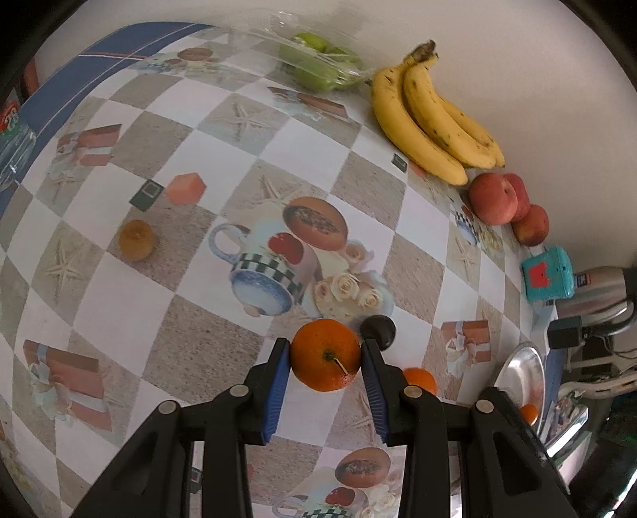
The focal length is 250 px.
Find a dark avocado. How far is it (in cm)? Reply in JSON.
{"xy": [378, 331], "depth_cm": 16.4}
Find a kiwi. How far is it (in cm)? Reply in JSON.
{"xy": [136, 240], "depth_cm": 11.6}
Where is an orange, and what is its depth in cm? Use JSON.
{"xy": [325, 355], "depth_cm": 10.5}
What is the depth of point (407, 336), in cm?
19.4
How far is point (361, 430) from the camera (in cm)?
16.2
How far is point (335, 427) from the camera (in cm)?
15.5
